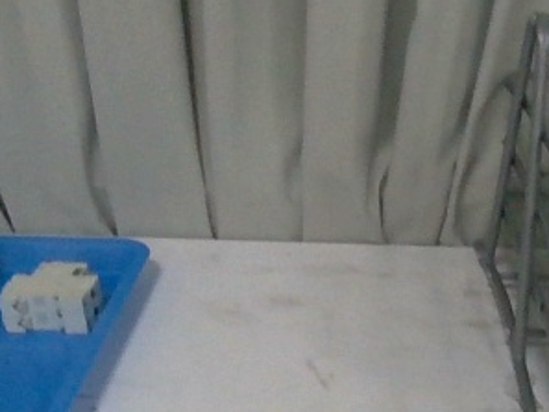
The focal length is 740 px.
* **the surface at (252, 143) z-depth (cm):** 73.2
* **distance camera to the surface at (6, 383) (cm):** 58.4
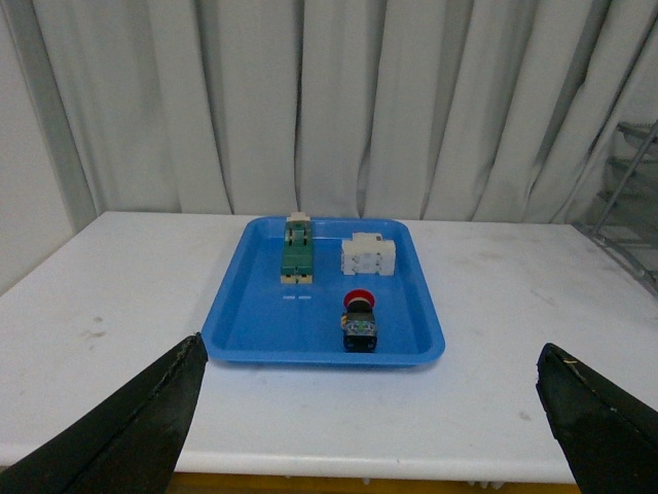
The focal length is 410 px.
* **the surface at (404, 448) z-depth (cm):** 36.6
* **distance camera to the surface at (451, 185) (cm):** 71.4
